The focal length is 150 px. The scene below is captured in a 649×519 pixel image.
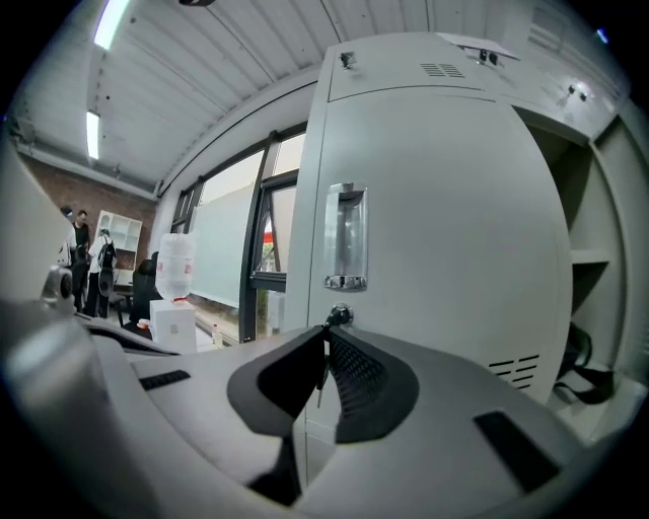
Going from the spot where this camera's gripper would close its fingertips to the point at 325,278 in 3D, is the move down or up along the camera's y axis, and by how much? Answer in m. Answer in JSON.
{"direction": "up", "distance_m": 0.029}

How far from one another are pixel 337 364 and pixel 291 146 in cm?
180.2

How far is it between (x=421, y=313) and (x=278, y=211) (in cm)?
140.8

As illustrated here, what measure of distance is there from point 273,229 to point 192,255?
0.708 meters

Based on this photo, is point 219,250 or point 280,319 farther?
point 219,250

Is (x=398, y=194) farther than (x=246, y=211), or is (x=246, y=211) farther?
(x=246, y=211)

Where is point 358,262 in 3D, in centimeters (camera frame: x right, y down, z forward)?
(2.8, 0.7, 14.0)

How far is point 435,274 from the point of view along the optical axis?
11.3 centimetres

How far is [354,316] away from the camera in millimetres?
133

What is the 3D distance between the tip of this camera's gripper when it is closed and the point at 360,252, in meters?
0.074

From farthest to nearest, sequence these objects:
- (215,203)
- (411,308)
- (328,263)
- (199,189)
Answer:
(199,189) > (215,203) > (328,263) > (411,308)

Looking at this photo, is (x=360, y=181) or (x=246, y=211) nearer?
(x=360, y=181)

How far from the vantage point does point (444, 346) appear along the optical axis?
0.100 m

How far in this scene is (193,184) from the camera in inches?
89.13

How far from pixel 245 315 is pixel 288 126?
1.895m

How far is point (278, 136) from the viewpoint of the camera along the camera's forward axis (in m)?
1.404

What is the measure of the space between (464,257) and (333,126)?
0.736ft

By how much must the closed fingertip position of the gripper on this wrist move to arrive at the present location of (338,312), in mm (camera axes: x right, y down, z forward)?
(16, 0, 27)

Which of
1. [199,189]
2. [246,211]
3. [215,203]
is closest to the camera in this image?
[246,211]

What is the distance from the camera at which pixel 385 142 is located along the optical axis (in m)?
0.146

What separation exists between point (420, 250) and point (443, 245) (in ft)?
0.070

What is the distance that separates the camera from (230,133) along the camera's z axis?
135.5cm

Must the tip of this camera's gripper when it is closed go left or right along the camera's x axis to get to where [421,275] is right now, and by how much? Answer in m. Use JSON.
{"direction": "right", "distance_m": 0.086}

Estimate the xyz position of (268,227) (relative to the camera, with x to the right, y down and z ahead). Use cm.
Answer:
(-55.7, -24.7, 135.9)

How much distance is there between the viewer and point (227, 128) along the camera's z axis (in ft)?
4.334

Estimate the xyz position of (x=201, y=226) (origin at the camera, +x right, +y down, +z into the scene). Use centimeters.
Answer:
(-183.1, -39.7, 182.4)

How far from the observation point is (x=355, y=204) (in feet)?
0.487
